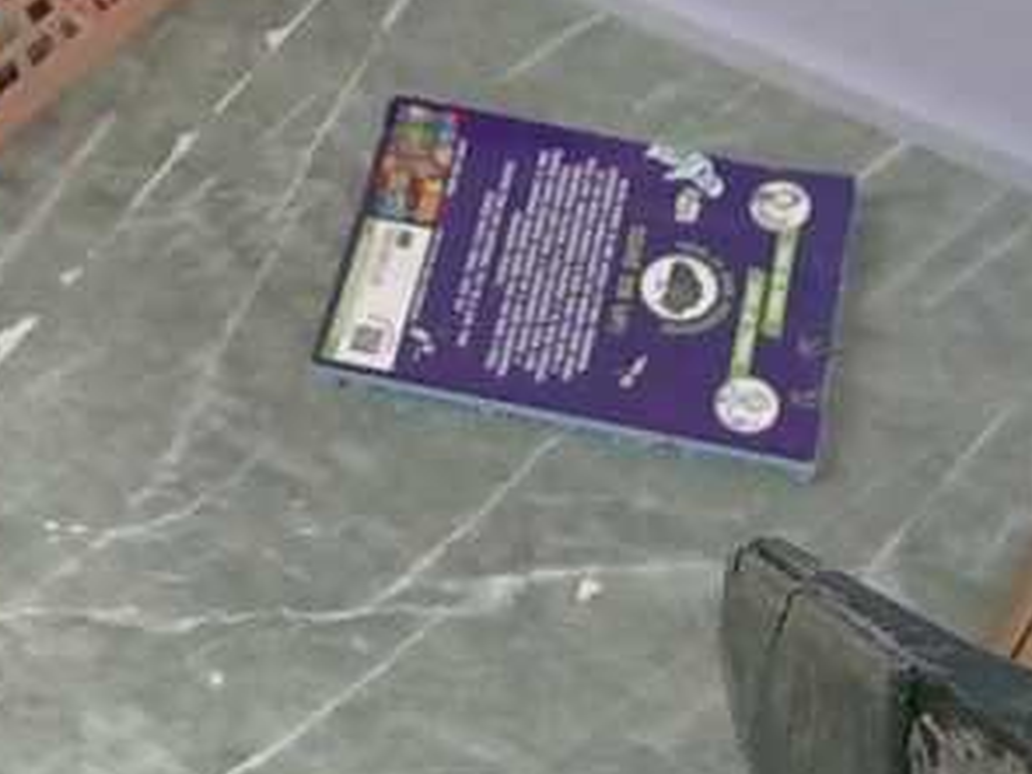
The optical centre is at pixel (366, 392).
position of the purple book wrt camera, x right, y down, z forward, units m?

(0.081, -0.046, 0.552)

